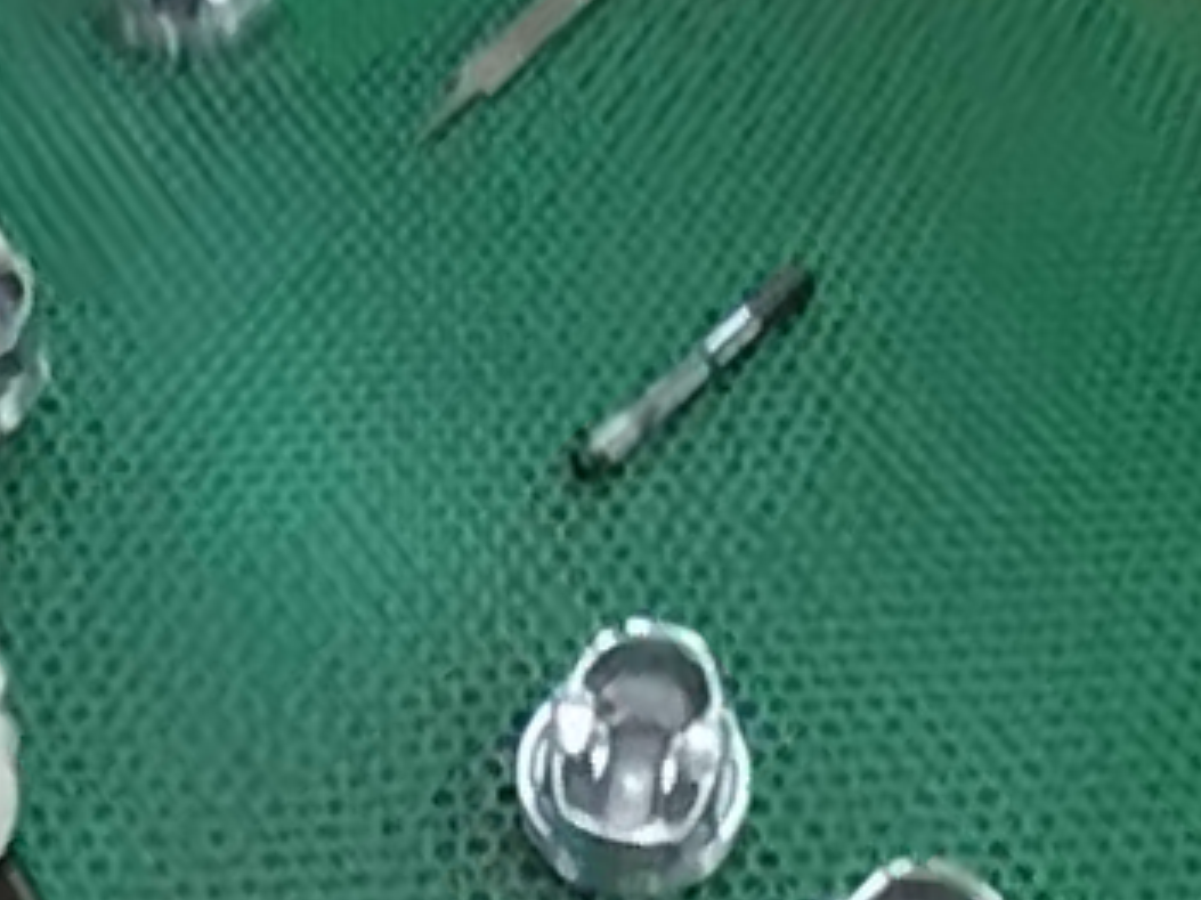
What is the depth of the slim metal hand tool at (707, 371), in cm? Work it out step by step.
Edge pixels: (575, 475), (810, 268)
Actual span across the view ≈ 12.9 cm
Span in pixels = √((810 − 575)² + (475 − 268)²) = 313 px
Focal length ≈ 1960 px
Depth = focal length × actual span ÷ span in pixels = 1960 × 12.9 ÷ 313 = 80.8 cm
